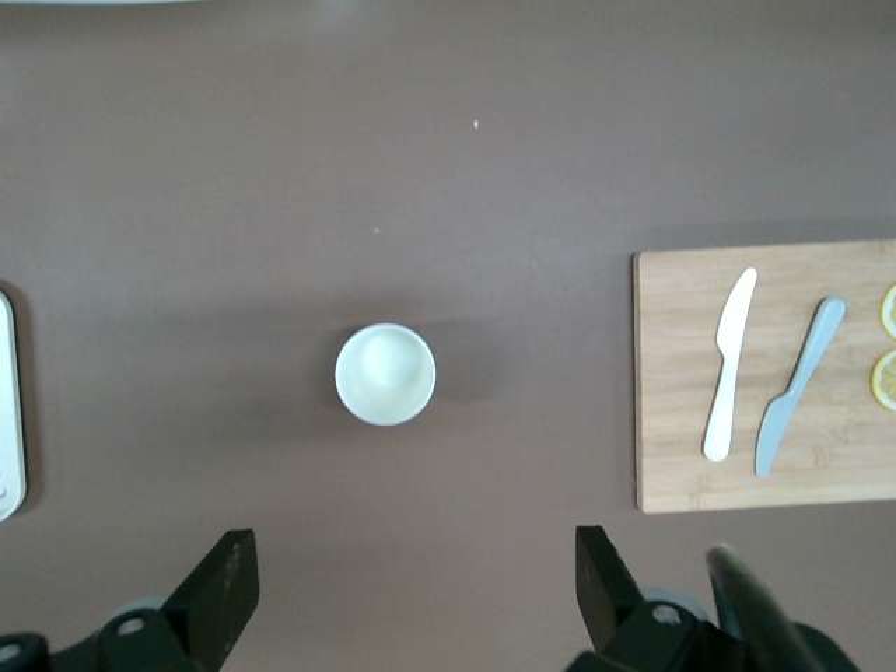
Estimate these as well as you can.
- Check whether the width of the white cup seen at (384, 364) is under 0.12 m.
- yes
